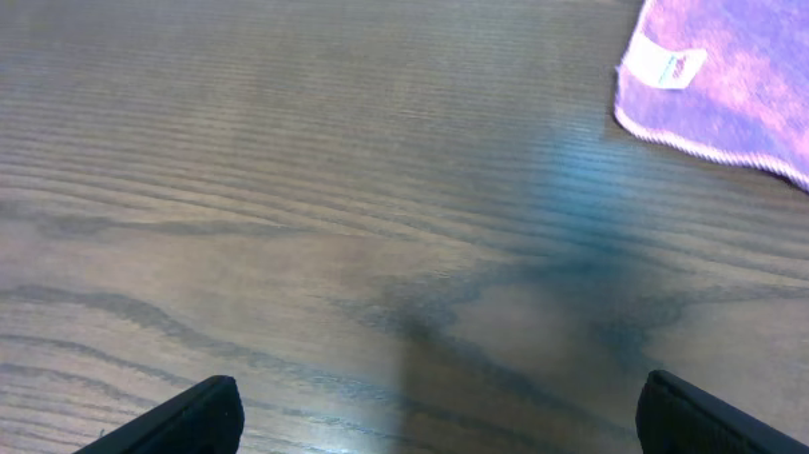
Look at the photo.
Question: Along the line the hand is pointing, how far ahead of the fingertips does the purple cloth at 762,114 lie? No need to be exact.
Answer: Around 16 centimeters to go.

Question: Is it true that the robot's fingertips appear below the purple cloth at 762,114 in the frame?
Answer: Yes.

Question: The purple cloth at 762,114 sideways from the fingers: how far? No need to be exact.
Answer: Approximately 18 centimeters to the right.

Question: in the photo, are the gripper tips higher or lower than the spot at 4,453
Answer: In the photo, the gripper tips appear higher than the spot at 4,453.

